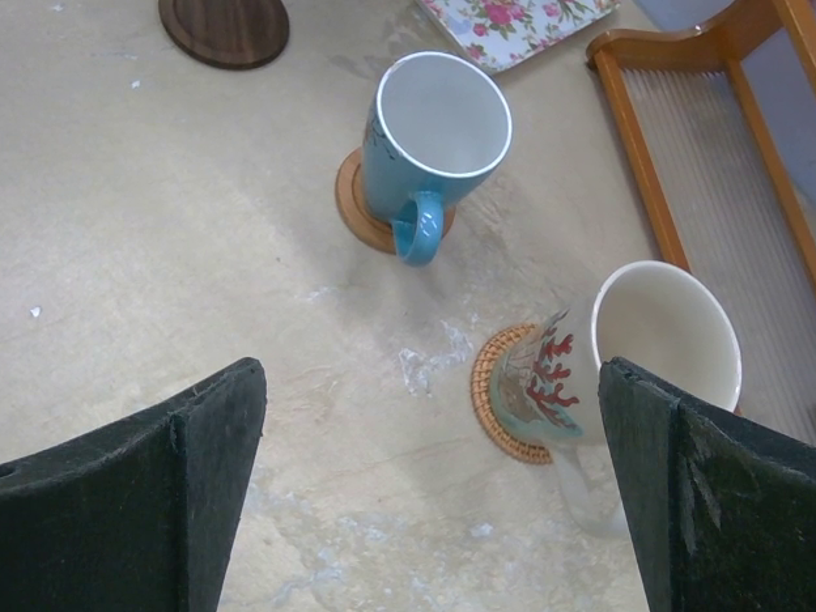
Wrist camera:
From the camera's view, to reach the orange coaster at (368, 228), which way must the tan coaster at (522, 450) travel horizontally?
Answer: Left.
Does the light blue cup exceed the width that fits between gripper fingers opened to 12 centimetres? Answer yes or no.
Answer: No.
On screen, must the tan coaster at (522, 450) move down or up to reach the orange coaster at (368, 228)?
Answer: Up.
